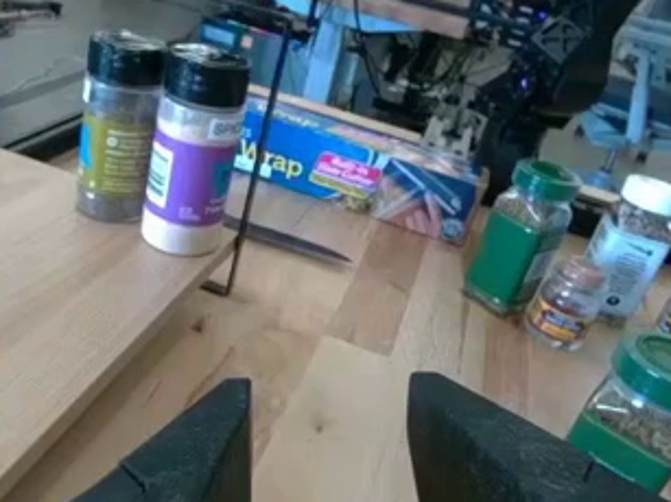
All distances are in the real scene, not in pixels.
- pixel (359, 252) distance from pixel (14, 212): 26.6 cm.
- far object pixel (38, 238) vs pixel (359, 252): Pixel (359, 252).
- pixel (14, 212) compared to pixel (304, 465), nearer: Pixel (304, 465).
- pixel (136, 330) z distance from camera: 32.9 cm.
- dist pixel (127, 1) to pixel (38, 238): 430.9 cm.
